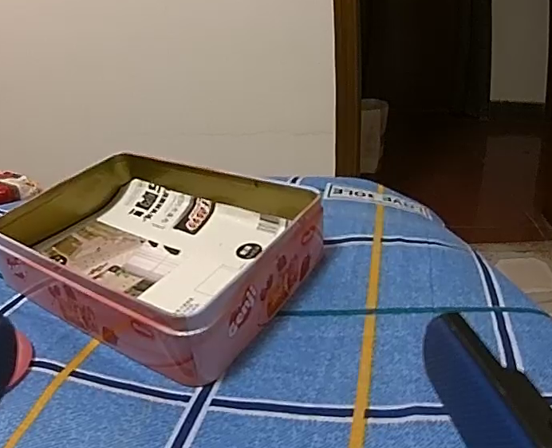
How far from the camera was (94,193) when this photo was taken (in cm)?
39.6

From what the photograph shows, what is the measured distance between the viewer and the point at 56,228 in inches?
14.48

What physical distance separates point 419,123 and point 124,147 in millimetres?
1974

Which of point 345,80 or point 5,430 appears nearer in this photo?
point 5,430

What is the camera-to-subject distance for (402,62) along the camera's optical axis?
273.6 centimetres

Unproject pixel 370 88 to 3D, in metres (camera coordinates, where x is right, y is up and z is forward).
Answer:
(0.577, 0.798, 2.810)

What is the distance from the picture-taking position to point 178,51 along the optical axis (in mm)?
1287

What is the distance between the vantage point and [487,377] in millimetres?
84

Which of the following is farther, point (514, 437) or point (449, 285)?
point (449, 285)

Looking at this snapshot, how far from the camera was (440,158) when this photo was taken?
2.31 m

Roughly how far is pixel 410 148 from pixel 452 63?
0.76 metres

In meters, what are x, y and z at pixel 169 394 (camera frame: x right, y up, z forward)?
(-0.053, -0.089, 0.237)

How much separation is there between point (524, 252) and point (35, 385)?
156.0cm

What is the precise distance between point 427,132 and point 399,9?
73.7 centimetres

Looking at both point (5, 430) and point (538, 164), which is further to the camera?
point (538, 164)

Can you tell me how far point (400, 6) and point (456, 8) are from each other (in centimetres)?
36.1

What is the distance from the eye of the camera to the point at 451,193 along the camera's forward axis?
192.9 cm

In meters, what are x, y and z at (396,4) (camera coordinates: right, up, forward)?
(0.727, 1.248, 2.577)

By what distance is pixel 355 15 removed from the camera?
1.22 metres

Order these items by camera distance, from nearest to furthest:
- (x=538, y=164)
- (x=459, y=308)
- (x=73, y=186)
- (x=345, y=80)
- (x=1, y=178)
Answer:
(x=459, y=308)
(x=73, y=186)
(x=1, y=178)
(x=345, y=80)
(x=538, y=164)

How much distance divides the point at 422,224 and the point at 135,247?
0.728ft

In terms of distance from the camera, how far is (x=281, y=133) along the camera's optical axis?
1.39 m

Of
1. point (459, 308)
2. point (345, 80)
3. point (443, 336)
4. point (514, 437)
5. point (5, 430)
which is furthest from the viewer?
point (345, 80)
